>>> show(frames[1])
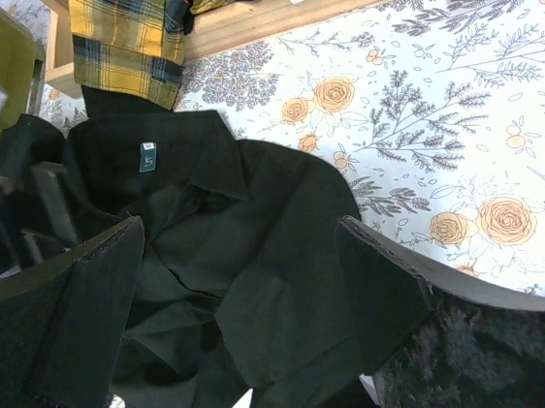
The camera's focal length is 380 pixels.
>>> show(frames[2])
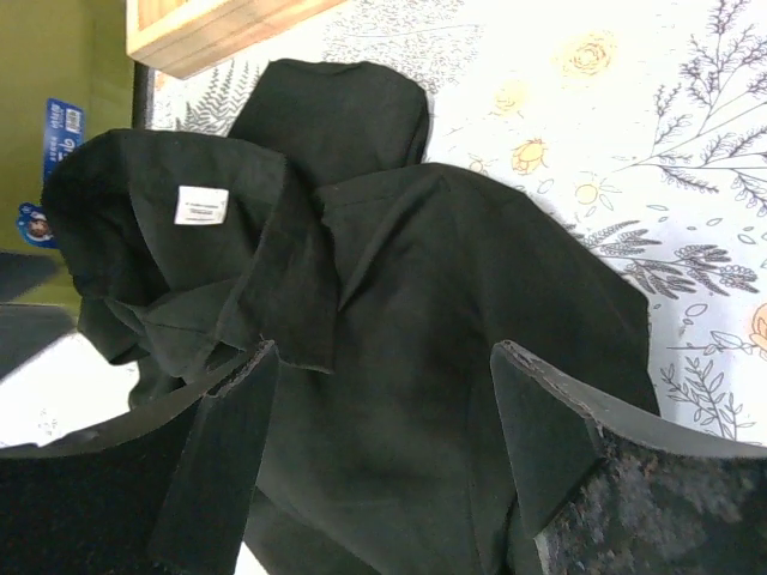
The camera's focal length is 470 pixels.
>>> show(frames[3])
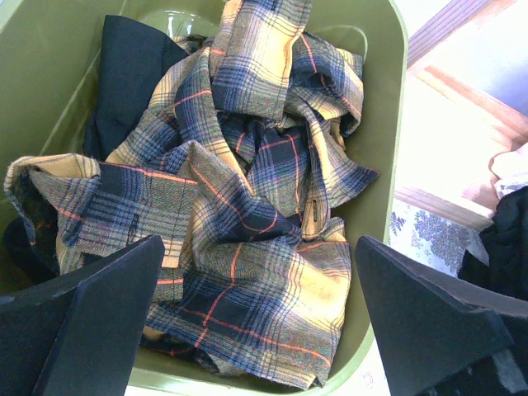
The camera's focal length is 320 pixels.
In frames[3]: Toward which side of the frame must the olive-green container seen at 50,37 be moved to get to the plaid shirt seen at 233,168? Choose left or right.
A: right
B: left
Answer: A
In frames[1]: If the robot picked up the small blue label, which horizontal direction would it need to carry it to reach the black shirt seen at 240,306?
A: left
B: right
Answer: B
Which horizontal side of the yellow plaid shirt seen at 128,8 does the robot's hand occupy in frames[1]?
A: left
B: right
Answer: B
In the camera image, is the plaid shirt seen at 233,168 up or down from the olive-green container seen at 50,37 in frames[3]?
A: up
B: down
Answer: B
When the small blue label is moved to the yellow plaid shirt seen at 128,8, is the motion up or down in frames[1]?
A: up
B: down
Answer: A
